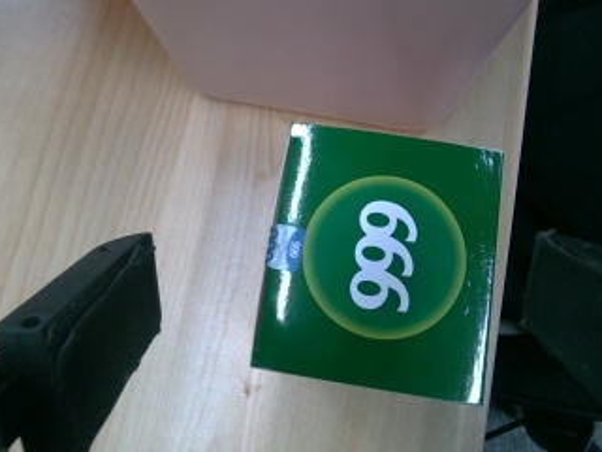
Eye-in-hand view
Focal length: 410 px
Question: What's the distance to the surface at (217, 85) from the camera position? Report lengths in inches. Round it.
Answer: 8in

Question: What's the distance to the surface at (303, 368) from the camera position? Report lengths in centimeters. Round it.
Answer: 13cm

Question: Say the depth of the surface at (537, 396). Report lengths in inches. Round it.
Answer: 13in

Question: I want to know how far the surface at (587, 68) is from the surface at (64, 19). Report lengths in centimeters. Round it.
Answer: 32cm

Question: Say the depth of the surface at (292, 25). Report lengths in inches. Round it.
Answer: 6in

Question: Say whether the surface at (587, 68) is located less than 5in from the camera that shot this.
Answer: No

